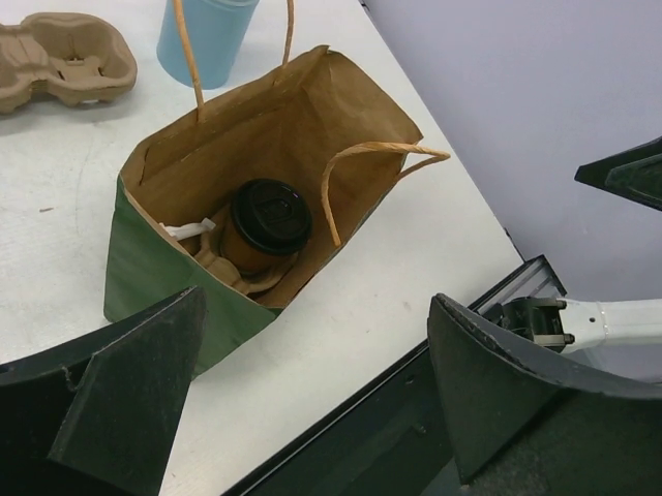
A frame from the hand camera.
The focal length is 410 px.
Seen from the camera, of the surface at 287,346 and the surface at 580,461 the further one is the surface at 287,346.
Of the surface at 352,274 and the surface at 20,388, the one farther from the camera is the surface at 352,274.
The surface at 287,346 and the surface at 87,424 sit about 427 millimeters from each other.
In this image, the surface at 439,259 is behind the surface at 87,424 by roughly 609 millimeters.
